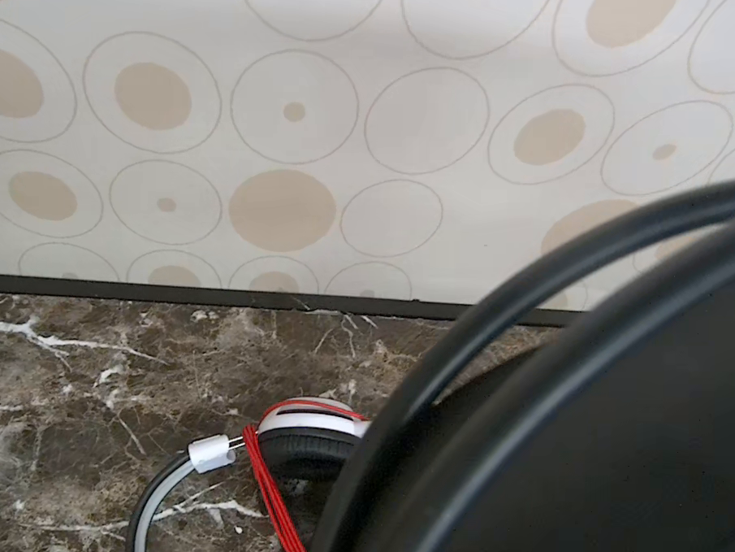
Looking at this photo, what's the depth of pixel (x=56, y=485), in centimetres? 44.1 centimetres
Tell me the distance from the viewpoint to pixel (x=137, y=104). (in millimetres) 432 millimetres
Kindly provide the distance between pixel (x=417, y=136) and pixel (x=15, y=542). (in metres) 0.466 metres
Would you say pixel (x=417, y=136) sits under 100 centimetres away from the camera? Yes
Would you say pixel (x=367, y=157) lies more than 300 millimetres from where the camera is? Yes
